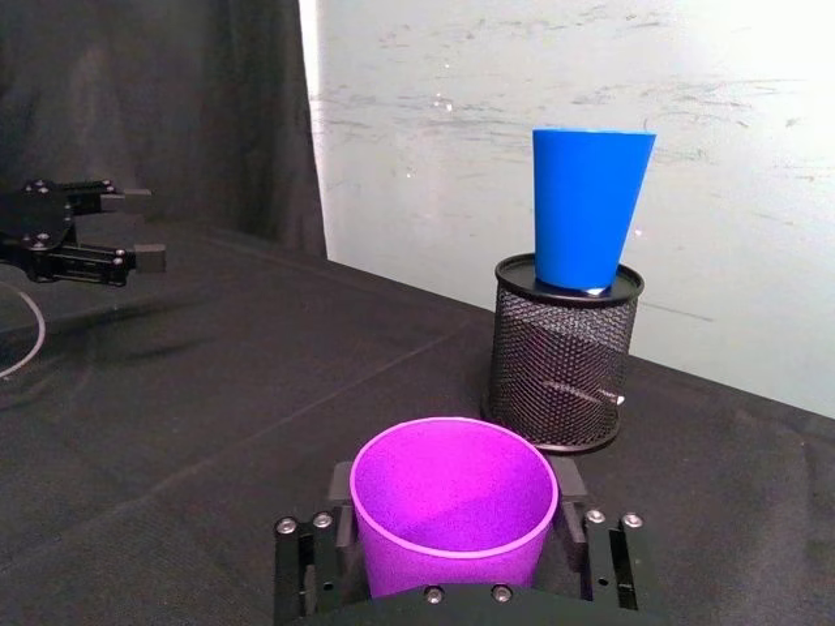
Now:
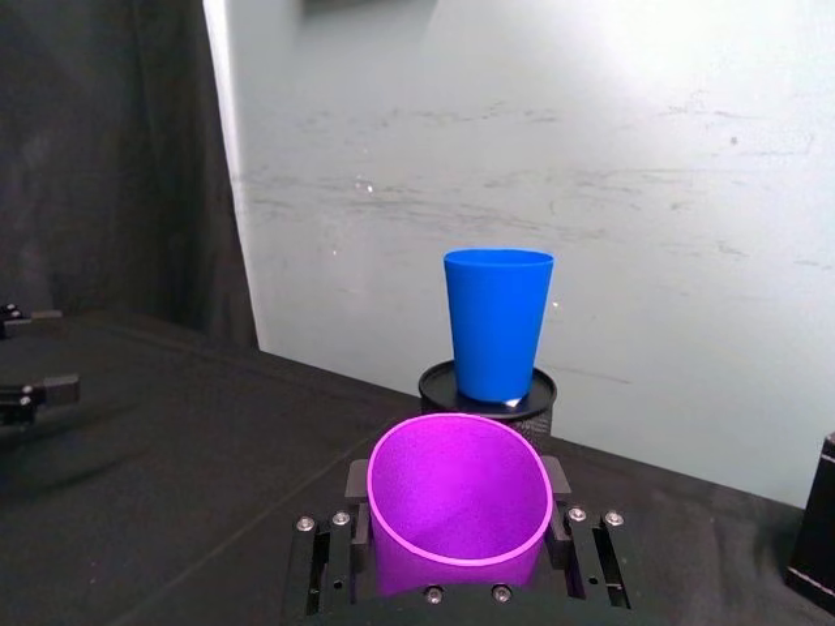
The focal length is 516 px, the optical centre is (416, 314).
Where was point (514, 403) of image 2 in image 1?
[596, 292]
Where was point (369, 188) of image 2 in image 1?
[449, 106]
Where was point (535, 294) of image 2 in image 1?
[632, 169]
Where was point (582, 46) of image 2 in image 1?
out of view
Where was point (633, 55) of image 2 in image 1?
out of view
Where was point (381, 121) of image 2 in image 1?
[465, 33]
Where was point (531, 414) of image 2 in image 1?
[614, 301]
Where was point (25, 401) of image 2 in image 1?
[118, 261]
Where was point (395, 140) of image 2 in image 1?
[479, 53]
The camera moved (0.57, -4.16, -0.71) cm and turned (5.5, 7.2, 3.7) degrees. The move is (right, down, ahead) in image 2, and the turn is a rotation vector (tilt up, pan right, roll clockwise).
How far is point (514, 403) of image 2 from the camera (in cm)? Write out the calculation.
In image 1: (596, 292)
Lens distortion: small
Without the rotation = (596, 292) rotated by (-5.5, -7.2, -3.7) degrees = (526, 332)
Parallax in y = 332 - 403 = -71 px
Pixels from centre = 332 - 314 = 18 px
Depth = (focal length * move down - pixels from centre * move ahead) / parallax = (516 * (-4.16) - 18 * (-0.71)) / (-71) = (-2146.56 - (-12.78)) / (-71) = -2133.78 / (-71) = 30.1 cm
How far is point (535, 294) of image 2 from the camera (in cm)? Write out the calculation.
In image 1: (632, 169)
Lens distortion: small
Without the rotation = (632, 169) rotated by (-5.5, -7.2, -3.7) degrees = (548, 215)
Parallax in y = 215 - 294 = -79 px
Pixels from centre = 215 - 314 = -99 px
Depth = (focal length * move down - pixels from centre * move ahead) / parallax = (516 * (-4.16) - (-99) * (-0.71)) / (-79) = (-2146.56 - 70.29) / (-79) = -2216.85 / (-79) = 28.1 cm
